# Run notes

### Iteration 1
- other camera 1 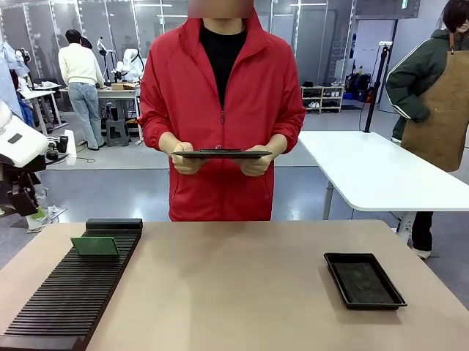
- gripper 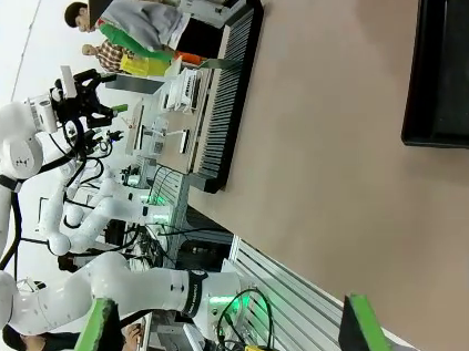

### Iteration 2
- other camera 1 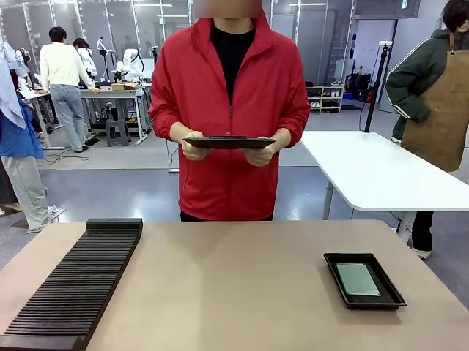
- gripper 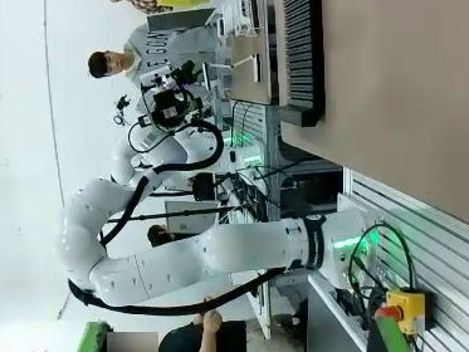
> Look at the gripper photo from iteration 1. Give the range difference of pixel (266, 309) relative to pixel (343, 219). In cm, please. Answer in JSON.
{"estimate_cm": 43.0}
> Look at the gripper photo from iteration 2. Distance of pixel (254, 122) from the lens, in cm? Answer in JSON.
{"estimate_cm": 229.7}
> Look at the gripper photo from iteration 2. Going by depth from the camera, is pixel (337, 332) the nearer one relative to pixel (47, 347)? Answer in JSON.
{"estimate": true}
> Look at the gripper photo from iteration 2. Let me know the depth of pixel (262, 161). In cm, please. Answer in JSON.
{"estimate_cm": 214.1}
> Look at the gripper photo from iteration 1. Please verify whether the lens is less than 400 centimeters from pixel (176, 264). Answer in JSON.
{"estimate": true}
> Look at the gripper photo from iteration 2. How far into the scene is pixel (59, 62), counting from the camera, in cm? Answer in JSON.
{"estimate_cm": 472.5}
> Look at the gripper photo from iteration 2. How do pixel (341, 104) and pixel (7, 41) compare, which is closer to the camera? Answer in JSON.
{"estimate": "pixel (341, 104)"}
